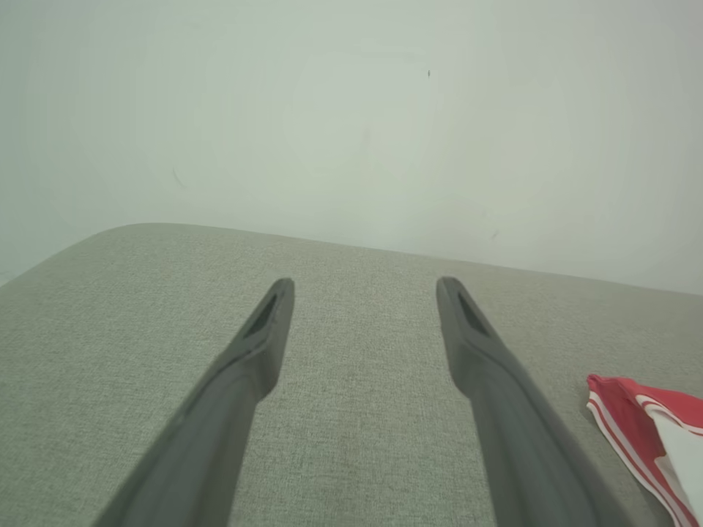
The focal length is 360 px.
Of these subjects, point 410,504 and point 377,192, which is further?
point 377,192

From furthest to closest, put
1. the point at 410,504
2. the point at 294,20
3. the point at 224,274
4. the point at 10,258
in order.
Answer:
the point at 10,258 > the point at 294,20 > the point at 224,274 > the point at 410,504

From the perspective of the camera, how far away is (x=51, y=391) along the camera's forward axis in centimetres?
23.0

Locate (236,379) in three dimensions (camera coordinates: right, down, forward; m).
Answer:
(-0.024, 0.024, 0.073)

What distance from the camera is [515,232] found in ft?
2.185

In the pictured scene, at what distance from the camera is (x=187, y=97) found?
1.936 feet

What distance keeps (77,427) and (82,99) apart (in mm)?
603

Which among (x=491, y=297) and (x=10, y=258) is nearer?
(x=491, y=297)

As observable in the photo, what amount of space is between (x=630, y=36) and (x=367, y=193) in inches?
18.85

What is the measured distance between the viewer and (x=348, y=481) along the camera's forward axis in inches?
7.87

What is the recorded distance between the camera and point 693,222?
2.115 ft

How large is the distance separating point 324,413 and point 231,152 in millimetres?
521

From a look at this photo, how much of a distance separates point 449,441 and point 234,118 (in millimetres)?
579

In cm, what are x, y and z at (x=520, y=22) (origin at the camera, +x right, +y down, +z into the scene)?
(25.5, -36.5, 53.4)

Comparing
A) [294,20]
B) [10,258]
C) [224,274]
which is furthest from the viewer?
[10,258]

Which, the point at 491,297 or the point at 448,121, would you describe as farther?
the point at 448,121

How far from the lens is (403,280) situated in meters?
0.412

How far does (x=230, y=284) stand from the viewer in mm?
359

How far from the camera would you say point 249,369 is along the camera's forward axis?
0.077 m

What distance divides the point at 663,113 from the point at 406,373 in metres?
0.663

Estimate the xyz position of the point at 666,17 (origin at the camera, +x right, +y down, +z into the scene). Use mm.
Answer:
(484, -381, 521)

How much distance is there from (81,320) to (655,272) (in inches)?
36.52

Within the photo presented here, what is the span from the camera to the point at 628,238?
663 mm
